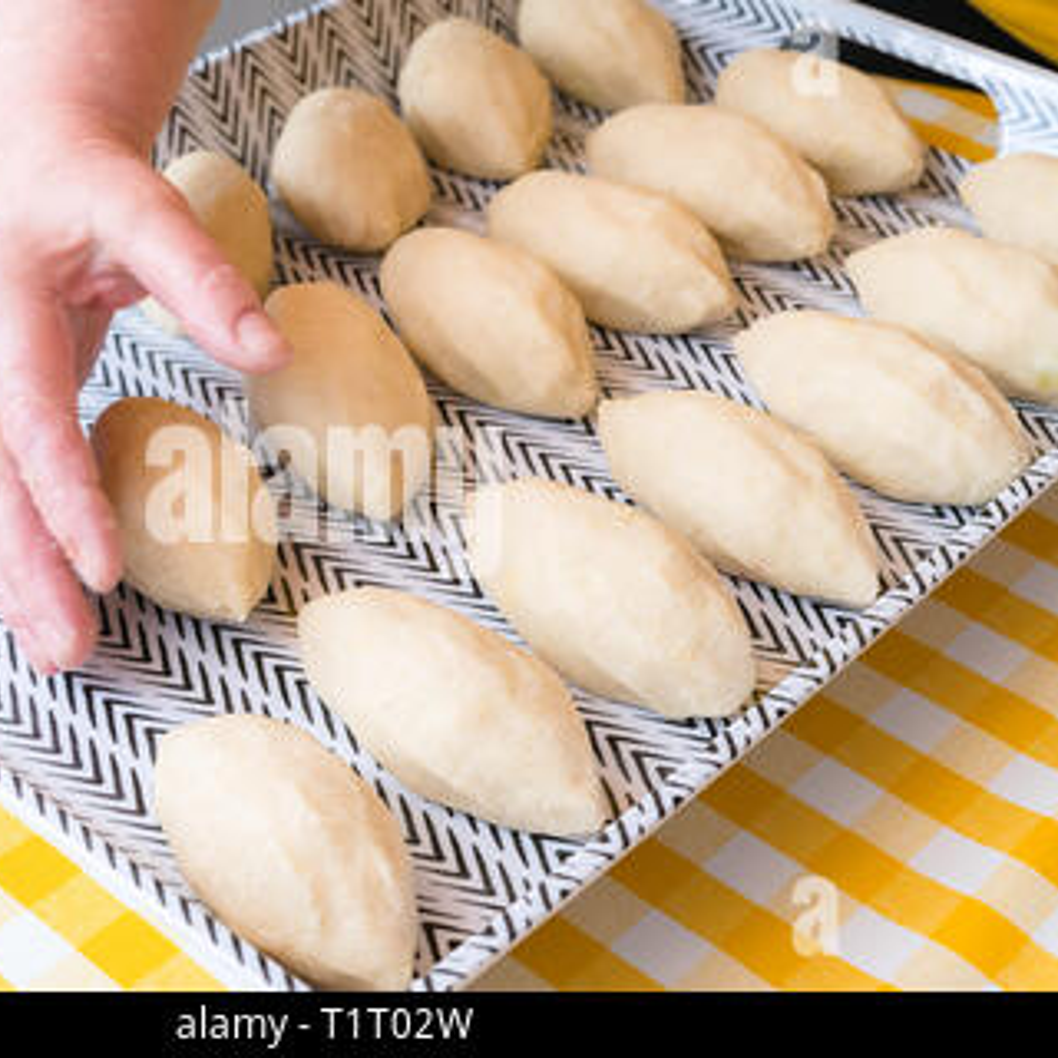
<question>Estimate depth: the oval potato dumpling seen at [454, 709]. Reply in plain English.</question>
<answer>The oval potato dumpling seen at [454, 709] appears at a camera distance of 584 millimetres.</answer>
<question>Roughly how long would you say the oval potato dumpling seen at [454, 709] is? Reply in plain English.</question>
<answer>At its longest, the oval potato dumpling seen at [454, 709] measures roughly 88 millimetres.</answer>
